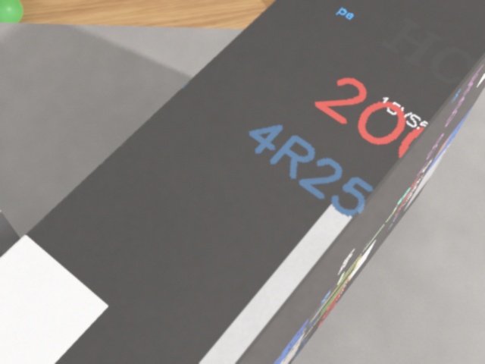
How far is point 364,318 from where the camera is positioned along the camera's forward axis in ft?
1.041

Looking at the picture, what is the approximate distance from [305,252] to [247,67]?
5.7 cm

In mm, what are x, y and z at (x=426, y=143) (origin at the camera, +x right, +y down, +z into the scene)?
(57, -12, 197)

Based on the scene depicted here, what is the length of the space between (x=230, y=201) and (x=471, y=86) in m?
0.099

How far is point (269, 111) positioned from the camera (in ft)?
0.569

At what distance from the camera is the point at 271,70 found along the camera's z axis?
180mm

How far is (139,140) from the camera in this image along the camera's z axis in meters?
0.168

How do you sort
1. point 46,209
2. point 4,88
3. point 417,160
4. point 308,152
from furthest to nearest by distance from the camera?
point 4,88, point 46,209, point 417,160, point 308,152

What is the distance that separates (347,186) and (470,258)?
0.649 ft

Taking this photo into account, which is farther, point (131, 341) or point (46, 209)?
point (46, 209)

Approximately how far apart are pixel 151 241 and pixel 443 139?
5.49 inches

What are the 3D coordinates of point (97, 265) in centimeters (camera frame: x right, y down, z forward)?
(-3.4, 2.0, 15.1)

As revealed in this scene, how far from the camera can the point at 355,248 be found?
21.4 centimetres

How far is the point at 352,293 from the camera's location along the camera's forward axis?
0.323m

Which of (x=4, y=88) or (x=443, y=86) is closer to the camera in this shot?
(x=443, y=86)

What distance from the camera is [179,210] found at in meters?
0.159

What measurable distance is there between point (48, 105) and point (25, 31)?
0.196ft

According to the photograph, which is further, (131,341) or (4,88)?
(4,88)

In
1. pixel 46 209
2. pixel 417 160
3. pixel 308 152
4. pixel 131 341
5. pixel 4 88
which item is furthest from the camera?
pixel 4 88

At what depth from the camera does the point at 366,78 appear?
0.589 feet

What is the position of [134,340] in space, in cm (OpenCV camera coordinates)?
(-2.4, 3.6, 14.3)

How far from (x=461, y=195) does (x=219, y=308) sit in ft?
0.790

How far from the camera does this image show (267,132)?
0.170 m
